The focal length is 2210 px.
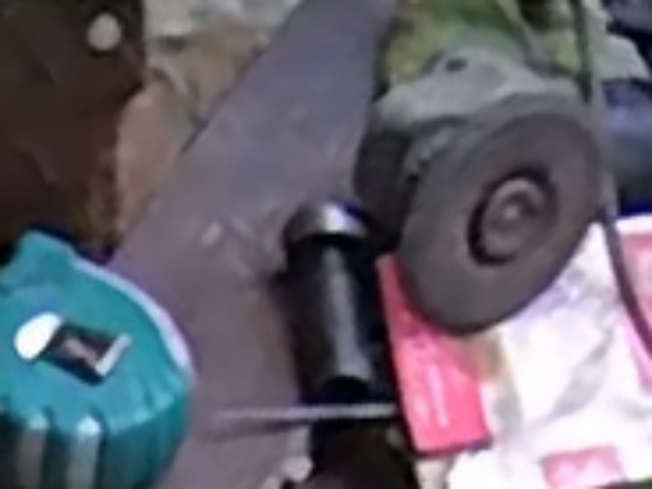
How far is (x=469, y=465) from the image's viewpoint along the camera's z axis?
0.876 metres

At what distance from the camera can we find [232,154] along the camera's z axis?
97.6 cm

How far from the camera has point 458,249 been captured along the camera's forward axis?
84.7 cm

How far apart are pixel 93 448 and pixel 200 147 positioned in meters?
0.230

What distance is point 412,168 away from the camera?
0.860m

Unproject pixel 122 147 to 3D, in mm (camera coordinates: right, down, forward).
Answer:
(-87, -42, 942)

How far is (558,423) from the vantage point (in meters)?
0.875

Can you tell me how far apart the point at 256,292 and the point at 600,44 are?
7.71 inches

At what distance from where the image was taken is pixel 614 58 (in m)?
0.998

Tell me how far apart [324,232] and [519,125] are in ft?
0.344

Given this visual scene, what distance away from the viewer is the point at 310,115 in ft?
3.265

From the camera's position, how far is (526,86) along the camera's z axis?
0.902 meters

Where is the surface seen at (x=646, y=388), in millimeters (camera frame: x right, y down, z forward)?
(128, 58, 903)

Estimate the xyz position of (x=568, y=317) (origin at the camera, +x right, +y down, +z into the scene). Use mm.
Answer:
(96, 29, 891)

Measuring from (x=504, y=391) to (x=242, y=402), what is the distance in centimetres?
10.4

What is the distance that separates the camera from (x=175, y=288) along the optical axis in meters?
0.914
